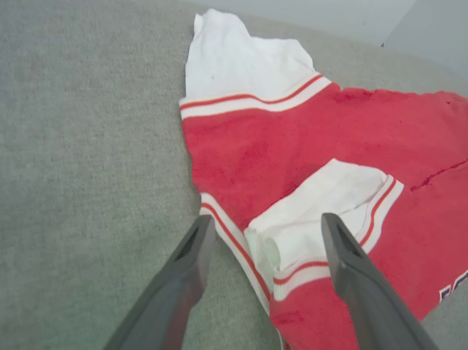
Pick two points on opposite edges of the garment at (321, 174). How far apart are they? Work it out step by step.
True size ≈ 31.1 cm
Opposite edges: (194, 29), (435, 305)
Size in the image = √((435 - 194)² + (305 - 29)²) = 366 px
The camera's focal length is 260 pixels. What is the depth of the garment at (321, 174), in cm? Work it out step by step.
Depth = focal length · true size / size in the image = 260 · 31.1 / 366 = 22.1 cm
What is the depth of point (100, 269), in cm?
13.4
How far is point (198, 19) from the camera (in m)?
0.250
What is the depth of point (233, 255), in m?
0.164
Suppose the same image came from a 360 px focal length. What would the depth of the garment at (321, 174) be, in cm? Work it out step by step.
Depth = focal length · true size / size in the image = 360 · 31.1 / 366 = 30.6 cm
